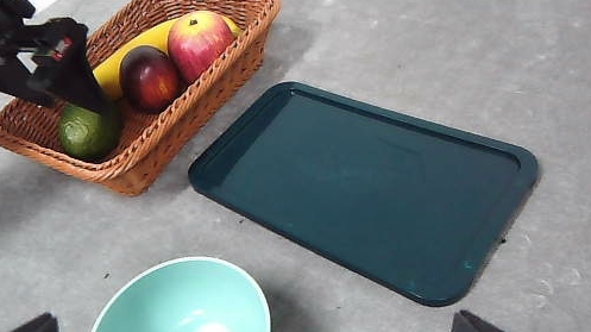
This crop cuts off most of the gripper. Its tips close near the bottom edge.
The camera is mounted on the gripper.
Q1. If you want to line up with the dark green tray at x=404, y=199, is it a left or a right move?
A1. right

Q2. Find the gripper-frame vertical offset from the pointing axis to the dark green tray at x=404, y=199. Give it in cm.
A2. 8.3 down

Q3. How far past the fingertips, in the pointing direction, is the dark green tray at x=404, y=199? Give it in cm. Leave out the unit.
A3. 29.8

